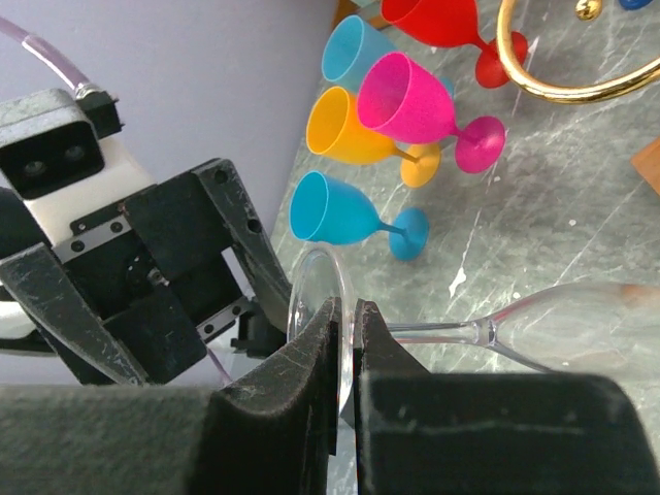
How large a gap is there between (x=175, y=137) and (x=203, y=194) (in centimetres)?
63.7

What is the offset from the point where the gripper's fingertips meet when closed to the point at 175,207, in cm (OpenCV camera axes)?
(-9.1, -4.0, 10.1)

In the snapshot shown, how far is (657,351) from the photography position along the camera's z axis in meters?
0.347

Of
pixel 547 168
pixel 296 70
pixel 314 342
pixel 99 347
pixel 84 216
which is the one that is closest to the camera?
pixel 314 342

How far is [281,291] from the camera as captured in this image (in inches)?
9.43

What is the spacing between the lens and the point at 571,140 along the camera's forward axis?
0.447 m

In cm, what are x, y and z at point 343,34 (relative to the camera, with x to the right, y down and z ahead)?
(1.8, -27.0, 56.5)

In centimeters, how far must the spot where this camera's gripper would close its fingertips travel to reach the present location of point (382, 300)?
49.7

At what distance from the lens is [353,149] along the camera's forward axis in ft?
1.714

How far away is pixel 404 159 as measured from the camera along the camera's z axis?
65.4 centimetres

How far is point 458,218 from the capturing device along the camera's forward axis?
55.2 cm

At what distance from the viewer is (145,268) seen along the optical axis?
0.819 feet

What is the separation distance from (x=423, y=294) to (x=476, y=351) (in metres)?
0.111

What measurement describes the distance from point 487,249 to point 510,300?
0.069 metres

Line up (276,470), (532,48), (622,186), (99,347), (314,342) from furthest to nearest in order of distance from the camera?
(532,48), (622,186), (99,347), (314,342), (276,470)

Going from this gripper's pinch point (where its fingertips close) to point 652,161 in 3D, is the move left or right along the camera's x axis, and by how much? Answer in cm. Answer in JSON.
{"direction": "right", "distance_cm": 27.1}

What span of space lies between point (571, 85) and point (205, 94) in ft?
2.058

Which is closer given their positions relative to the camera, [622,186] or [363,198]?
[622,186]

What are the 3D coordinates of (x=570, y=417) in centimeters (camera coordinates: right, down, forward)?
(1.8, 1.2, 3.1)

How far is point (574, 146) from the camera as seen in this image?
443 mm

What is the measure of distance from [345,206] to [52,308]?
34.1 centimetres

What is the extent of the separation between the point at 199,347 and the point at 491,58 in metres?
0.499

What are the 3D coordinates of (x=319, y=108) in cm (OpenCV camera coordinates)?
(-1.3, -17.4, 56.3)

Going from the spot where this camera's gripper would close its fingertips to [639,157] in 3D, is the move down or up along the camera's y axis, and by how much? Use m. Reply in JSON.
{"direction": "up", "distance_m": 0.098}

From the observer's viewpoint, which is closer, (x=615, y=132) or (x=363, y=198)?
(x=615, y=132)

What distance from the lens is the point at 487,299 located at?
494 millimetres

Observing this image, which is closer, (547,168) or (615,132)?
(615,132)
